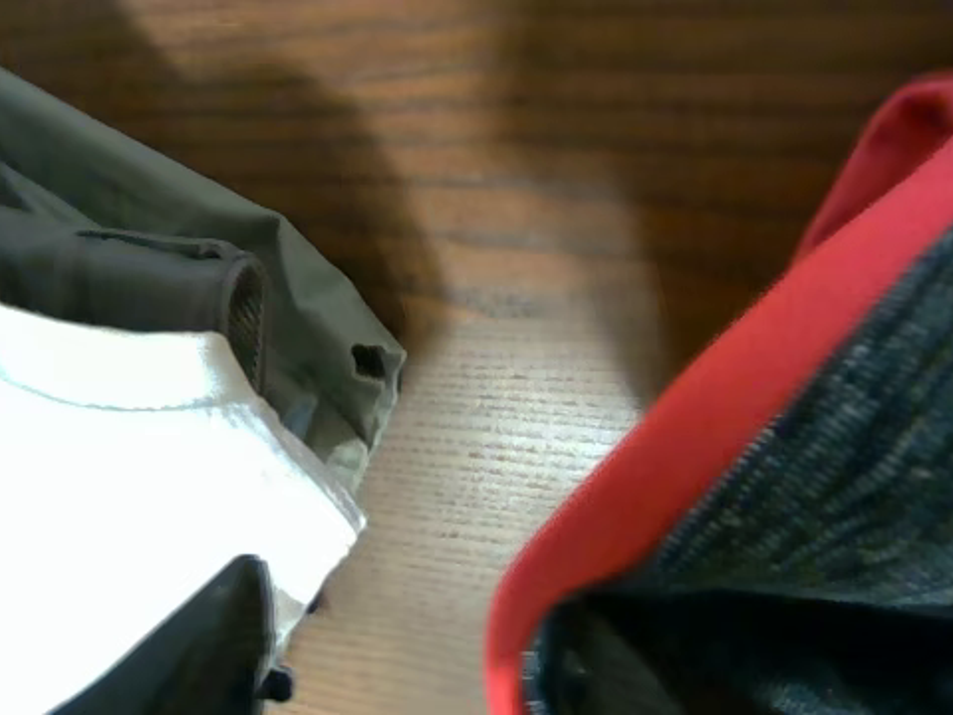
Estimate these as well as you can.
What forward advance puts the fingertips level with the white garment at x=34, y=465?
roughly 3.3 centimetres

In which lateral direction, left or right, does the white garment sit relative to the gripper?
left

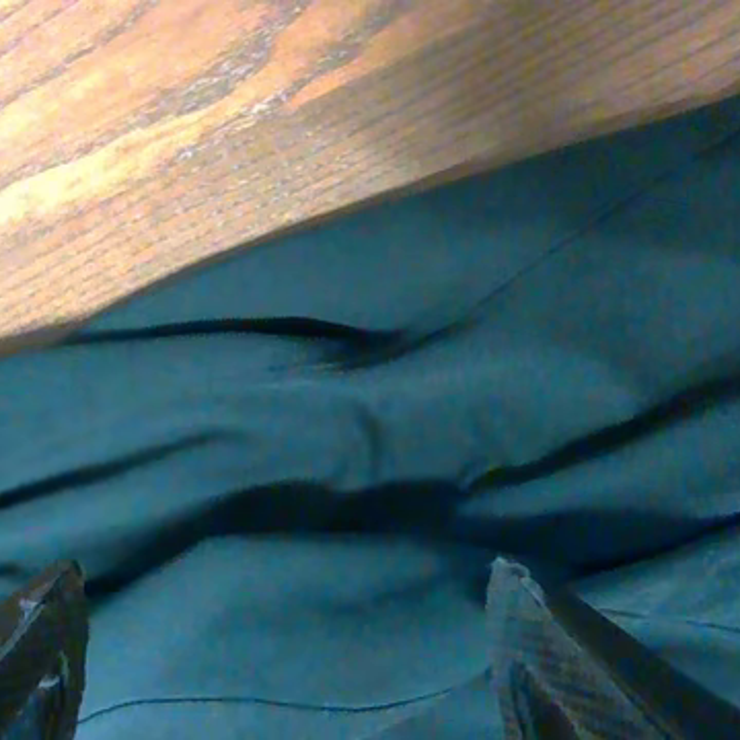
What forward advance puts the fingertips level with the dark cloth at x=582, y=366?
roughly 9.9 centimetres

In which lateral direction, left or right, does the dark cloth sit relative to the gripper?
right

